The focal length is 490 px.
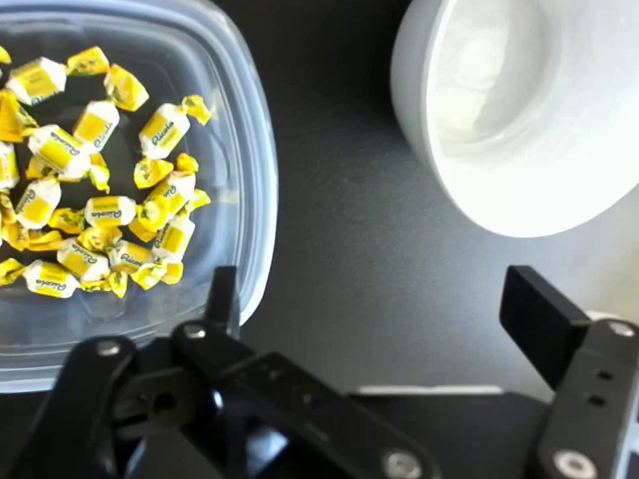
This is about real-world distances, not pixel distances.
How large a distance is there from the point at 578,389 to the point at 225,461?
7.0cm

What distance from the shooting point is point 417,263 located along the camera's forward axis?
34.4cm

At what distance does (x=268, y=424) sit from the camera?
8.6 centimetres

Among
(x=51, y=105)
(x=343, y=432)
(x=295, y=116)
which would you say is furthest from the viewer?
(x=295, y=116)

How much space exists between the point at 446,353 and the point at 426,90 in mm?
246

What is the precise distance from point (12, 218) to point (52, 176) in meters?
0.028

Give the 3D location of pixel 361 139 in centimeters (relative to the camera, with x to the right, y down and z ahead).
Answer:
(2.5, -5.9, 29.2)

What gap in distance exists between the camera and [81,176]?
0.736 feet

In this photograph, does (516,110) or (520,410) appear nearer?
(520,410)

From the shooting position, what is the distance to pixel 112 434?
0.285 ft

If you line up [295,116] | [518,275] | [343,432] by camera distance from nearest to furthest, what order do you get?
[343,432] < [518,275] < [295,116]

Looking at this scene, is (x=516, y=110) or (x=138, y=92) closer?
(x=138, y=92)

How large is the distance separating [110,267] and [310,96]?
0.473 feet

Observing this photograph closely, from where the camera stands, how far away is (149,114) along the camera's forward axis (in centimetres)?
23.9

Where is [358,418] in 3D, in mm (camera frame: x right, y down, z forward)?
(6, 29, 79)

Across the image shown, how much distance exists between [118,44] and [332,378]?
257mm

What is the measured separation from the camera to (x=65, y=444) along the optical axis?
78 millimetres

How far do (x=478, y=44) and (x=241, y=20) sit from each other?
143 mm

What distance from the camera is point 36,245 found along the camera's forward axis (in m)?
0.238

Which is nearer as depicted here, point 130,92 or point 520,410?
point 520,410

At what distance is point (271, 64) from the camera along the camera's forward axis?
256 mm

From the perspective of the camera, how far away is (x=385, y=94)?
287mm

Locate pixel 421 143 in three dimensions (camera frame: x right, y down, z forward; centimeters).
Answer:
(4.6, -4.4, 22.7)
